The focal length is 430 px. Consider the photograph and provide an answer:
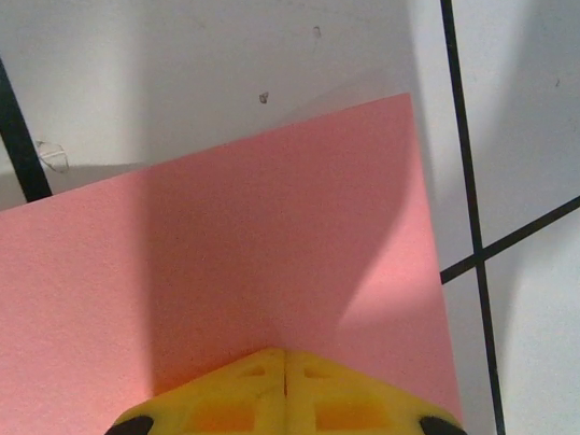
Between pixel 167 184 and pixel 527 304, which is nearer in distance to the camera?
pixel 167 184

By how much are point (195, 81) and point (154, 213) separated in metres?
0.025

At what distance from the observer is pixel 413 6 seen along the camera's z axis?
3.98 inches

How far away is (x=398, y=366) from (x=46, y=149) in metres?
0.094

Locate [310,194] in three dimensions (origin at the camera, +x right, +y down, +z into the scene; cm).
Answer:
(0.4, -0.5, 9.0)

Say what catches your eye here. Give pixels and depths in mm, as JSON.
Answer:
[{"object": "sheet", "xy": [254, 268], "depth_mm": 85}]

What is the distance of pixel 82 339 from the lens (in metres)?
0.072

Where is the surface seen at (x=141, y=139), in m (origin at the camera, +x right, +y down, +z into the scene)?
(-0.026, -0.014, 0.074)

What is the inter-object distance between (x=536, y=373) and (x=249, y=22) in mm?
144

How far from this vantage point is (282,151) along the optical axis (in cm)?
8.6

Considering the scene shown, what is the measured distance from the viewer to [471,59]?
113 millimetres

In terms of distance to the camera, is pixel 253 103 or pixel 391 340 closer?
pixel 253 103

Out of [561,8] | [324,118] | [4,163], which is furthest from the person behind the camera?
[561,8]

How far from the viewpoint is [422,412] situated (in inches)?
2.60

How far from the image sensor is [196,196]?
0.078m

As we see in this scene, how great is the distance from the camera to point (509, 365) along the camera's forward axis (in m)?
0.138

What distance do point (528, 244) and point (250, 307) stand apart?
3.82 inches

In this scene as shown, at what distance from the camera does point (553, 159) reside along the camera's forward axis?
5.37 inches
